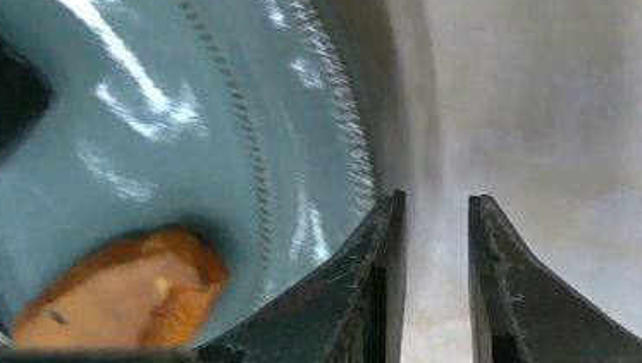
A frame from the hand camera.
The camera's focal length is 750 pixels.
1. Would the point at (159,209) be more than 40cm from the camera in this shot?
Options: Yes | No
No
2. Is distance camera to the point at (243,301) smaller than 9cm?
Options: Yes | No
No
3. What distance separates the point at (312,310) from the camera?
Options: 9cm | 4cm
9cm
4. Of the point at (441,351) and the point at (487,181), which sits deeper in the scene?
Options: the point at (441,351) | the point at (487,181)
the point at (441,351)
